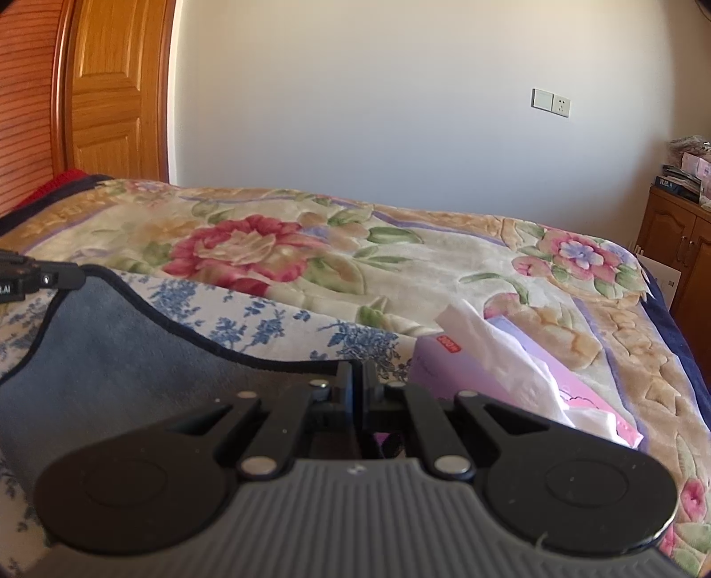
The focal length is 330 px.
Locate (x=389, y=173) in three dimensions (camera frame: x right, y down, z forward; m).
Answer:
(0.134, -0.515, 1.360)

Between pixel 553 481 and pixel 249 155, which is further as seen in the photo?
pixel 249 155

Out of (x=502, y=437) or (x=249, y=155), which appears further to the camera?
(x=249, y=155)

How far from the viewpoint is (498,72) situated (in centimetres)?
101.8

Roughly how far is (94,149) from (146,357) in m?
1.548

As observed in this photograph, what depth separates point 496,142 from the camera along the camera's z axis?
45.86 inches

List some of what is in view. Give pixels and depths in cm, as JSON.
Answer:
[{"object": "towel", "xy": [110, 356], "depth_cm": 17.6}, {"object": "purple tissue pack", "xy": [449, 368], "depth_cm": 19.0}]

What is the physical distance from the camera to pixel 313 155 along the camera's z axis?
4.637 feet

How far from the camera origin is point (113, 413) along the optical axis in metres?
0.160

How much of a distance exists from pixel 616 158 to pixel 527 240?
0.999 meters

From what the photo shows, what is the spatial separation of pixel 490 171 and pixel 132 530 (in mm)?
1438

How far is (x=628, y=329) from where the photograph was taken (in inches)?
14.24

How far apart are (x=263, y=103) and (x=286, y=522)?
5.444 feet

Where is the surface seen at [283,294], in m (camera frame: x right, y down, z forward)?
(-0.084, 0.002, 0.362)

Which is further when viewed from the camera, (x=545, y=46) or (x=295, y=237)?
(x=545, y=46)

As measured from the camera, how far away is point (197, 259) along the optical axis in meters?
0.464

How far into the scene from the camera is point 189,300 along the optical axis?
32.8 cm

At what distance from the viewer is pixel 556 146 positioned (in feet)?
3.558
